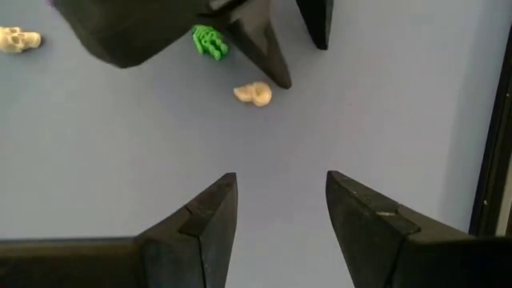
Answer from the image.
Q1. Give the distance from the end effector fingertips to the tiny cream plastic skull at column 18, row 40. (in millimetres) Just the number.
A1. 195

